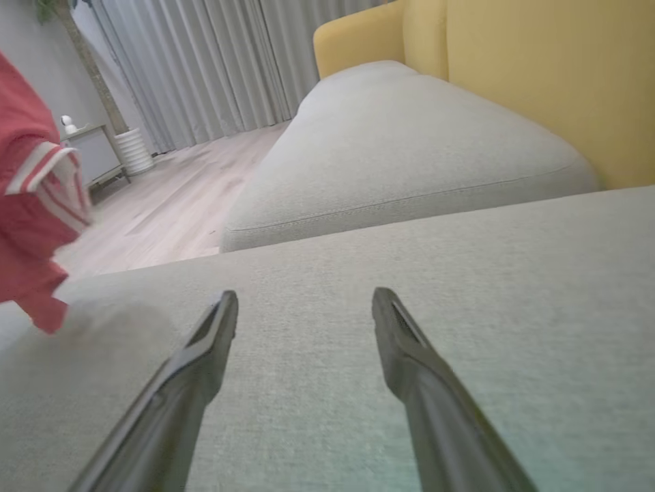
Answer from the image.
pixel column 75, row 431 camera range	0.170 metres.
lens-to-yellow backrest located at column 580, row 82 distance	0.520 metres.
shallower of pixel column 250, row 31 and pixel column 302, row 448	Pixel column 302, row 448.
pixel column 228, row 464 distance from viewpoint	0.140 metres.
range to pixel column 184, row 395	0.069 metres.
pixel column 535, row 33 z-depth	0.640 metres.
